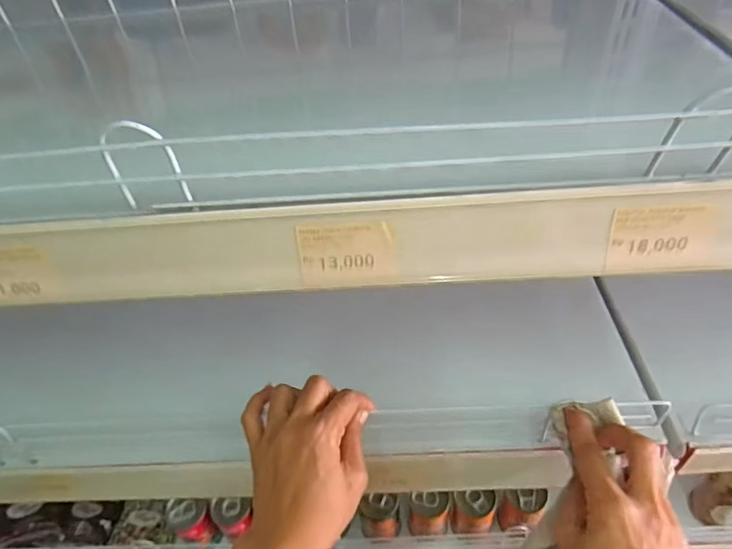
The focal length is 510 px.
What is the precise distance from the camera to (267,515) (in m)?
0.35

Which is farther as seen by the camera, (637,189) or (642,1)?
(642,1)

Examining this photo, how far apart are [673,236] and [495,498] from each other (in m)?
0.50

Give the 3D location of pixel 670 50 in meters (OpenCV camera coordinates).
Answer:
(0.273, -0.201, 0.455)

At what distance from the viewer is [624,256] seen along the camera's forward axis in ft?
0.79

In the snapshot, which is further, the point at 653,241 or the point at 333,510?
the point at 333,510

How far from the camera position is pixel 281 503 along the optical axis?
1.127ft

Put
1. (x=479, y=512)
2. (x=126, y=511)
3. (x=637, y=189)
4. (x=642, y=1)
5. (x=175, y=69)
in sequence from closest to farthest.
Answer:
(x=637, y=189) < (x=642, y=1) < (x=175, y=69) < (x=479, y=512) < (x=126, y=511)

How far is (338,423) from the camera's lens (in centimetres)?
36.8

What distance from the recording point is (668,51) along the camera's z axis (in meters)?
0.46

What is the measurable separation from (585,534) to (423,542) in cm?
39.6

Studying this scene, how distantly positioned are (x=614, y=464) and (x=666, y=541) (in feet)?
0.19

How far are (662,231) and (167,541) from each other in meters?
0.74

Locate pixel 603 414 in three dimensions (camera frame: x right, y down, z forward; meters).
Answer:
(0.182, 0.107, 0.397)

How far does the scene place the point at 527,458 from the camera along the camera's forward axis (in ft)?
1.45

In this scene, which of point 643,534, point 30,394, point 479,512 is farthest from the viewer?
point 30,394

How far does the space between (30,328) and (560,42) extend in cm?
90.5

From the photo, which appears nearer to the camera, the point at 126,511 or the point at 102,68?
the point at 102,68

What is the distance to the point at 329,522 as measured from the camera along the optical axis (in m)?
0.34

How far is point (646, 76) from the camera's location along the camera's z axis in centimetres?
47.5

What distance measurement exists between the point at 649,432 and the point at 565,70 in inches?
13.40

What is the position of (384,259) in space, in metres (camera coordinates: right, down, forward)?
(0.009, -0.008, 0.246)

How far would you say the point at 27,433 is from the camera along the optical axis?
46.8 cm
